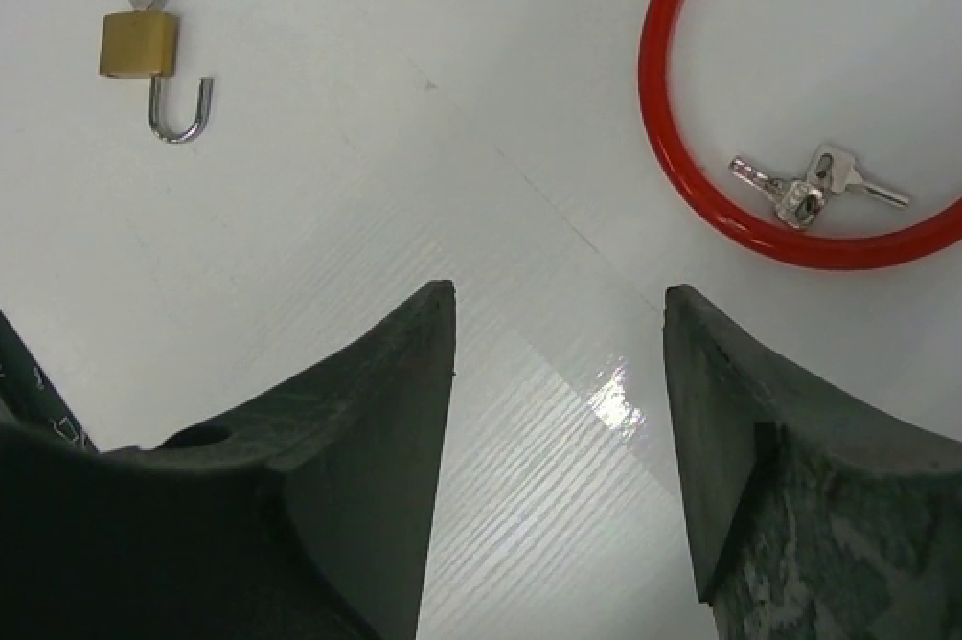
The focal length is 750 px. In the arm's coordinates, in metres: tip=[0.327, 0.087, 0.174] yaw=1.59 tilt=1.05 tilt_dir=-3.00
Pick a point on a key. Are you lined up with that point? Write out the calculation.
Key: at (834, 171)
Spot straight below the gripper: (645, 318)
Offset right in the picture ≈ 0.077 m
Offset up in the picture ≈ 0.058 m
Picture right, in the arm's axes = (cos(yaw), sin(yaw)) = (cos(1.59), sin(1.59)) = (-0.019, 1.000)
Picture up, in the arm's axes = (-sin(yaw), cos(yaw)) = (-1.000, -0.019)
Move = offset right · picture right + offset up · picture up = 0.077 · (-0.019, 1.000) + 0.058 · (-1.000, -0.019) = (-0.059, 0.076) m
Goal = tip + move = (0.327, 0.087) + (-0.059, 0.076) = (0.268, 0.163) m
Distance to move = √((-0.059)² + 0.076²) = 0.096 m
Lined up (within 0.02 m)? 0.096 ≥ 0.02, so no
